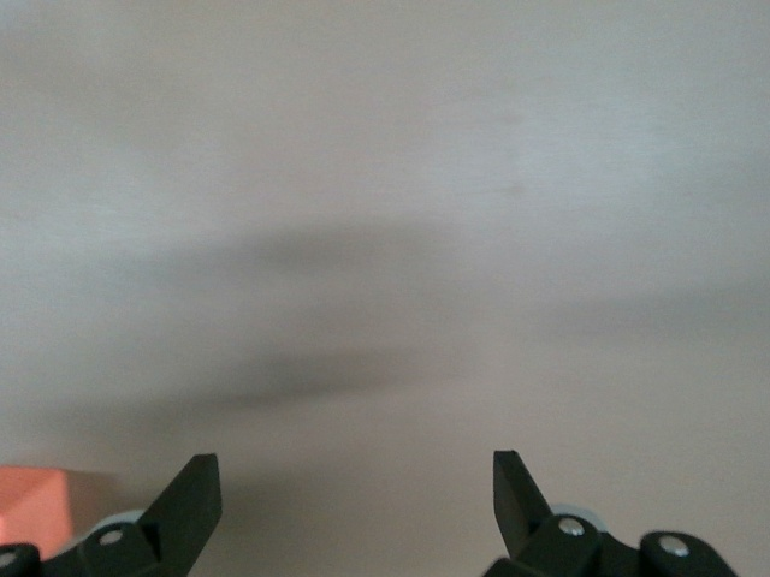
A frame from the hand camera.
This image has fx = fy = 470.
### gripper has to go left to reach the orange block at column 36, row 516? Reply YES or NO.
YES

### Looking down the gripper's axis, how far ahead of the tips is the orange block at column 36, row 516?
19.6 centimeters

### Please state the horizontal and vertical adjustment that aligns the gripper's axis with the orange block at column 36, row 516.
left 27.1 centimeters, then down 14.6 centimeters

